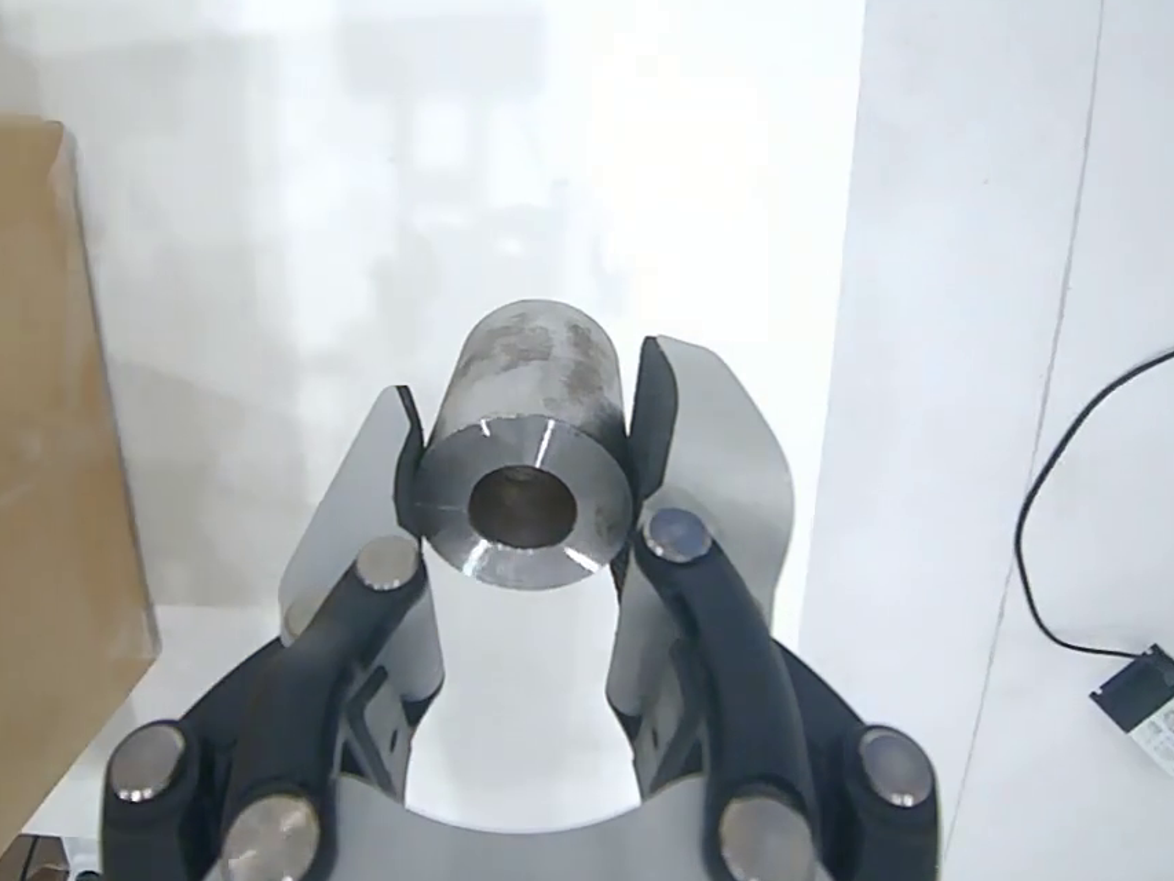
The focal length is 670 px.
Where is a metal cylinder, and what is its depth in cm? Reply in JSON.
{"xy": [523, 486], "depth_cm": 11.0}
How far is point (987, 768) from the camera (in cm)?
100.2
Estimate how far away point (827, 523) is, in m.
0.896
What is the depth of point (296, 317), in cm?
25.8
